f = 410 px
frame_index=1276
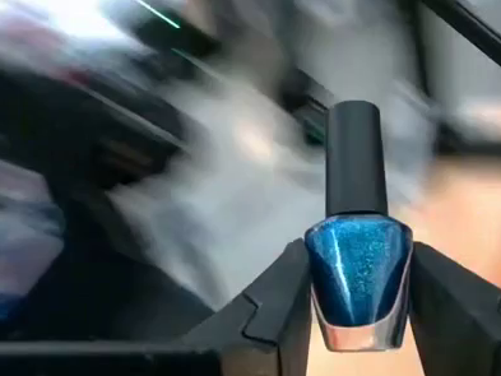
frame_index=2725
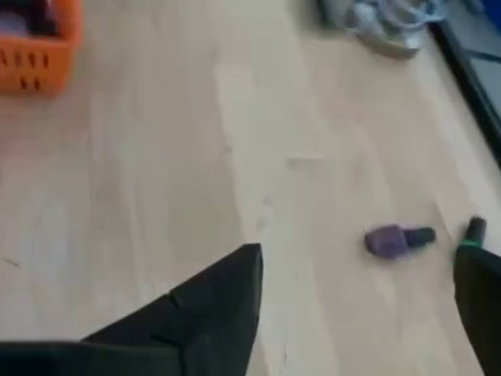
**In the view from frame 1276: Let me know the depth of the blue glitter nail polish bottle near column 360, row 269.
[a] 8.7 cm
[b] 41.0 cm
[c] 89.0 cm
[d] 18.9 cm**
[a] 8.7 cm

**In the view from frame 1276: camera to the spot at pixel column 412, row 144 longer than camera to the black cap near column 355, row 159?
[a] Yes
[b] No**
[a] Yes

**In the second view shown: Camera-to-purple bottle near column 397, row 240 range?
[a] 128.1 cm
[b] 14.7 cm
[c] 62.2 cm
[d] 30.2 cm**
[d] 30.2 cm

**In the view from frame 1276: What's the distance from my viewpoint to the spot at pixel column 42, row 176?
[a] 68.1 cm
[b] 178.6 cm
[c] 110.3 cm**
[a] 68.1 cm

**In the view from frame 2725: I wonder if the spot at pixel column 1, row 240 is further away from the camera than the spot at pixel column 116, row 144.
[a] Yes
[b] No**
[b] No

